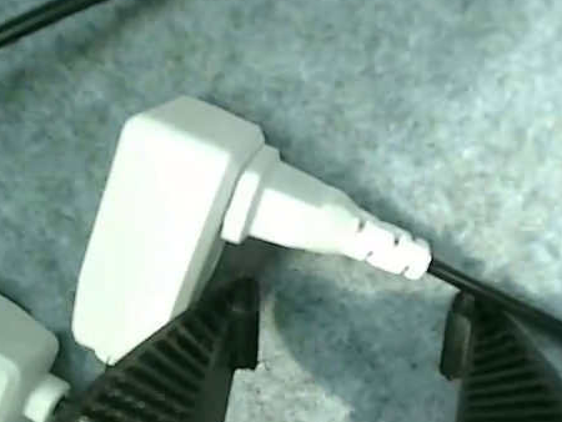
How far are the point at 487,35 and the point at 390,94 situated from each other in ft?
0.068

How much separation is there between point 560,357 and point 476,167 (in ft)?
0.145

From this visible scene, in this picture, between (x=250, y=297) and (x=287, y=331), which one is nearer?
(x=250, y=297)

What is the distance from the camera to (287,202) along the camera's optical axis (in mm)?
104

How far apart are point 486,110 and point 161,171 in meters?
0.062

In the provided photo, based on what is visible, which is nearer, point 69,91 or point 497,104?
point 497,104

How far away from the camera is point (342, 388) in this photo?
131 mm

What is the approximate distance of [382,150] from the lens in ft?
0.373

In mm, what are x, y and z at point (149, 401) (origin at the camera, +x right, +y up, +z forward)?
(-20, -28, 86)

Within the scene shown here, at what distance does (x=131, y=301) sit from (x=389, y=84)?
0.211ft

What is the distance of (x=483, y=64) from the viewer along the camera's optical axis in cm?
10.4

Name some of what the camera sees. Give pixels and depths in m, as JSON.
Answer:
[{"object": "white block", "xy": [161, 230], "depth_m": 0.100}]

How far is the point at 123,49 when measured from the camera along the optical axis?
0.400 feet

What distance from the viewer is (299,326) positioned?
0.131 m

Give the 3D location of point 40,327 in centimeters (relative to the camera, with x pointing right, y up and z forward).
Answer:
(-6.0, -2.9, 14.5)

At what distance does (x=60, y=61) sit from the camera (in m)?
0.125

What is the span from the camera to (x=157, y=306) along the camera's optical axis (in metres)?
0.105

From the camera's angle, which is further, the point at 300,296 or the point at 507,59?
the point at 300,296
